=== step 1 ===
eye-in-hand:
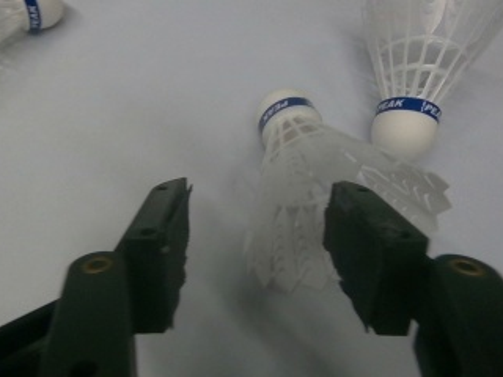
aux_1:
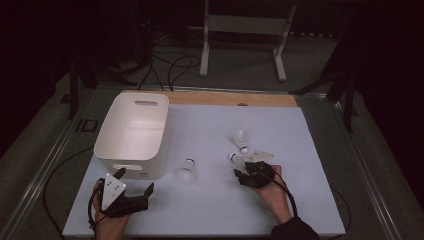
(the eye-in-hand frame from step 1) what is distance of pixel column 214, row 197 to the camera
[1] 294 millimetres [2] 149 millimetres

2

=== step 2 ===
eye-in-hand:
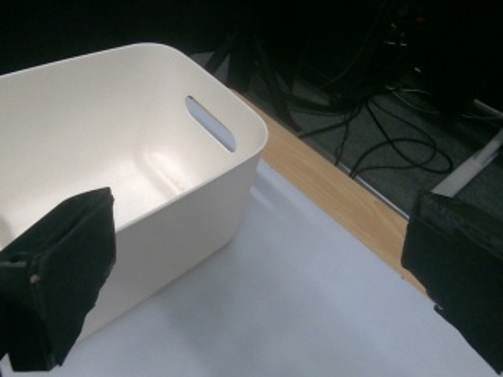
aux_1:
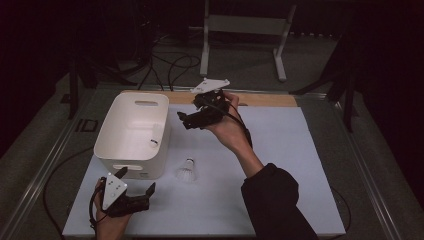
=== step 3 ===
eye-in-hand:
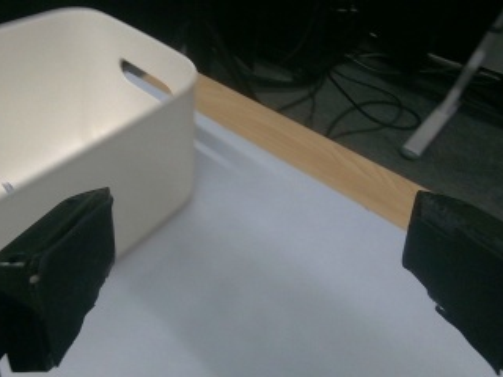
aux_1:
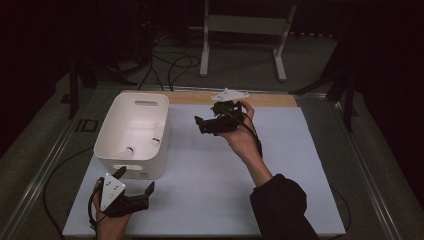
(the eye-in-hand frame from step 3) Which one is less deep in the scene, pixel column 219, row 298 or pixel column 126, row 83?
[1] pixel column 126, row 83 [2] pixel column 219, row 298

2

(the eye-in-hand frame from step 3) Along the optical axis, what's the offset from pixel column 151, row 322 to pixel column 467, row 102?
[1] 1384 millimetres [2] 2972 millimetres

1

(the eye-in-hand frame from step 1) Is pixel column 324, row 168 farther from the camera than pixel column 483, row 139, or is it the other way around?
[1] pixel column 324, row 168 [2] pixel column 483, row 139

2

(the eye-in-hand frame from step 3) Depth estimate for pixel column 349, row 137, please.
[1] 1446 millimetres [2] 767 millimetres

1

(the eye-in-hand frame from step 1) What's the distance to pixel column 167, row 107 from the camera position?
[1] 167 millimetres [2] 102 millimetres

1

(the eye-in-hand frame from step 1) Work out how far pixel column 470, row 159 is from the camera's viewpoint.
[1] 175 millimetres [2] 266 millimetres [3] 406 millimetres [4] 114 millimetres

1

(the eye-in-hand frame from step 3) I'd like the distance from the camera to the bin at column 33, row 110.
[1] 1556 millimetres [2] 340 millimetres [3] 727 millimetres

2

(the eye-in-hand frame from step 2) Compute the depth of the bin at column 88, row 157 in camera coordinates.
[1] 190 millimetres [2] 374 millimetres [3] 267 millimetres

2

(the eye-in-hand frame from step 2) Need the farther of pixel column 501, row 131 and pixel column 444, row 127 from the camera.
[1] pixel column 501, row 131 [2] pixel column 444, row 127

2

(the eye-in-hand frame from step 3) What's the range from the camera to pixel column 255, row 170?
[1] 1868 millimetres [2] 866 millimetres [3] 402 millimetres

3

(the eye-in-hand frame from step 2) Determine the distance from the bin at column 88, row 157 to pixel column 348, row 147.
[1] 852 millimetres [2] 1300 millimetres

2

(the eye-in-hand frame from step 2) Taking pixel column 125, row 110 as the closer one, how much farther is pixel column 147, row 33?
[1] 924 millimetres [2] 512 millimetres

1

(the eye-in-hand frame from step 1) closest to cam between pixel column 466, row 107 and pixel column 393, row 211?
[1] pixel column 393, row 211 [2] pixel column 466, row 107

1

